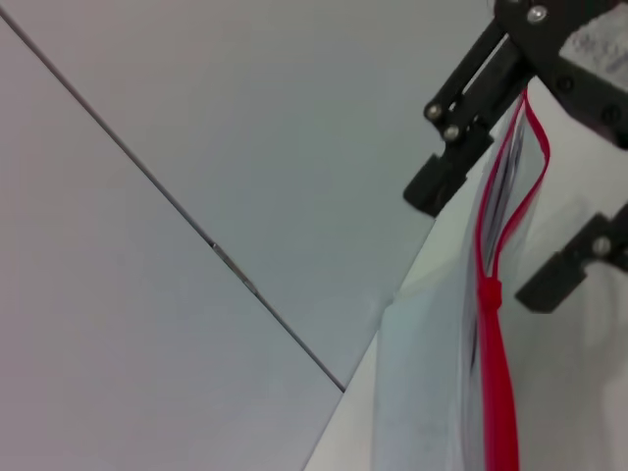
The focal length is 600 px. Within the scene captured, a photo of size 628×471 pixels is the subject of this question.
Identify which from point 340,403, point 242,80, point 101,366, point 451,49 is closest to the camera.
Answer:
point 101,366

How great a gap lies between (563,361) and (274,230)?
20.3 centimetres

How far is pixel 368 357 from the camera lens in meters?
0.477

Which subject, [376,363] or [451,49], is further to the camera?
[451,49]

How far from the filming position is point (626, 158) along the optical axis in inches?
18.53

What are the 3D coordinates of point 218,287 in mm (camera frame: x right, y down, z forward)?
(-57, 31, 381)

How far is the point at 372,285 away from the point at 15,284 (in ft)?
0.900

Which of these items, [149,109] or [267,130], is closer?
[149,109]

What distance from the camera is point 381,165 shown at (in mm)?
490

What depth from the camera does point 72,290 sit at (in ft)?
1.040

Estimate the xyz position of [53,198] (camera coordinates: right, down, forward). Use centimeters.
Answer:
(-13.0, -2.0, 30.9)

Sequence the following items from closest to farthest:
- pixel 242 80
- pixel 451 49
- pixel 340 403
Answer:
1. pixel 242 80
2. pixel 340 403
3. pixel 451 49

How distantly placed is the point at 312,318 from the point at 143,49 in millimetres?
217

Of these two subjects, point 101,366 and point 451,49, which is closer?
point 101,366

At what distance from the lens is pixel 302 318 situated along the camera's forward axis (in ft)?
1.421

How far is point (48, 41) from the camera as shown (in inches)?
12.01

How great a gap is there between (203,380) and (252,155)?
148mm

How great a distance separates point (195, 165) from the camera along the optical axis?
1.201 feet

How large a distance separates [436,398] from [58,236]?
0.857ft

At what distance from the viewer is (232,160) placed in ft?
1.262

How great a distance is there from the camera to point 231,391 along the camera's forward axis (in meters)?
0.390

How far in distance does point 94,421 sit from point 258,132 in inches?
7.94

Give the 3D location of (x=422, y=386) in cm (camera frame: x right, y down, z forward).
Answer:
(8.1, 10.5, 42.3)
